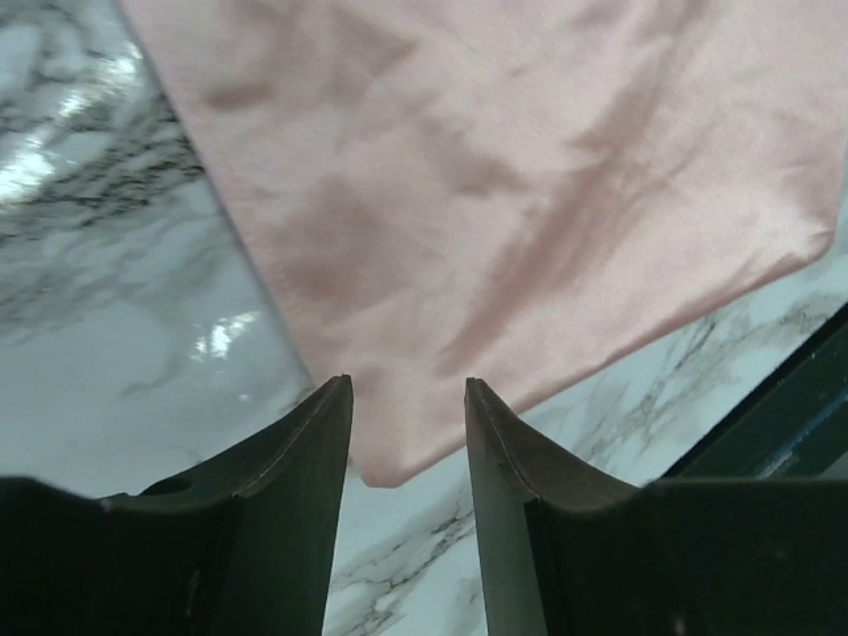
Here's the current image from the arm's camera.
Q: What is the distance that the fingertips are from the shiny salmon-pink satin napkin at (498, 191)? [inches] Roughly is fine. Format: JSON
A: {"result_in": 3}
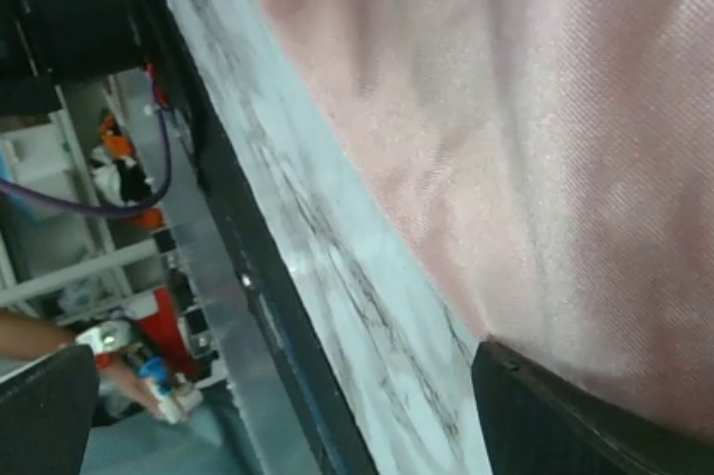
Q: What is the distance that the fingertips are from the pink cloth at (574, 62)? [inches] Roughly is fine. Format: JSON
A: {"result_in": 3}
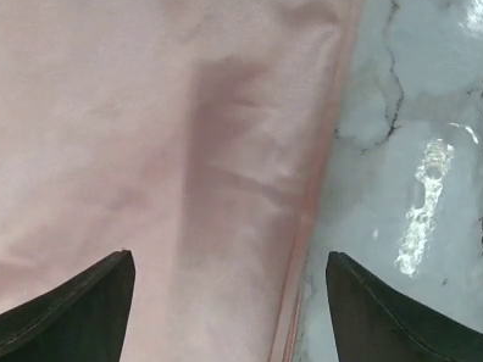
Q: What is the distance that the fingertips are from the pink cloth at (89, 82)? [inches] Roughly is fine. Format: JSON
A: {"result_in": 4}
